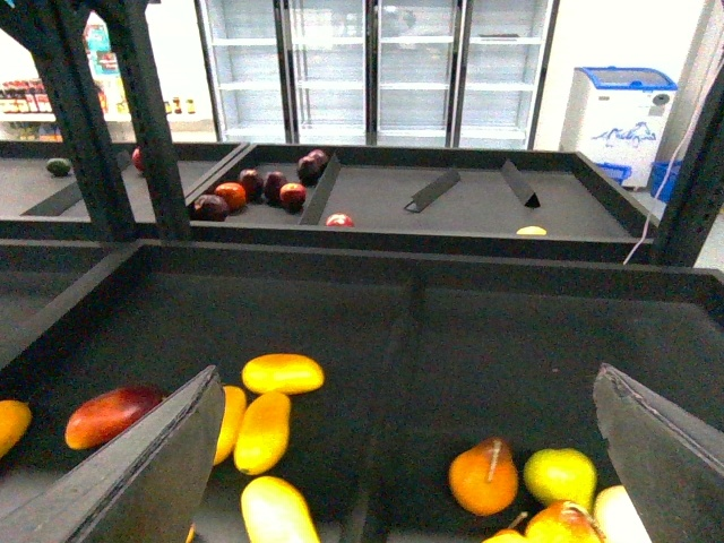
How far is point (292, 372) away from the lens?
0.66m

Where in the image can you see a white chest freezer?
(623, 106)

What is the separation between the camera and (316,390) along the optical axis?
679 millimetres

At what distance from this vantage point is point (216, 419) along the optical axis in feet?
0.31

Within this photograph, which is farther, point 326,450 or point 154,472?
point 326,450

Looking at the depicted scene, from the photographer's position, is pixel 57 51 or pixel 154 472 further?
pixel 57 51

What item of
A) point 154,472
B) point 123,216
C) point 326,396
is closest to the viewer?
point 154,472

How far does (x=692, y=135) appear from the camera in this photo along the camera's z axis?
808 millimetres

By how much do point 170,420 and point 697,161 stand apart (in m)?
0.99

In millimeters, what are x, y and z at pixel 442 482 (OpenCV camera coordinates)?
(97, 248, 540)

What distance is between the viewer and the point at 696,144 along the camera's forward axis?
795mm

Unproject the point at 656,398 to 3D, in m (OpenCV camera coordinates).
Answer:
(0.056, 0.023, 0.085)

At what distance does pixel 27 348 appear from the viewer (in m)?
0.69

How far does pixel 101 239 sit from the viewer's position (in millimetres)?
969

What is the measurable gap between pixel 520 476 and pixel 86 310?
2.472 feet

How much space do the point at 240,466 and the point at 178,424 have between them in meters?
0.49

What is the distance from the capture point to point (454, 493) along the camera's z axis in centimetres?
51.0

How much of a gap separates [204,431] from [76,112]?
3.137ft
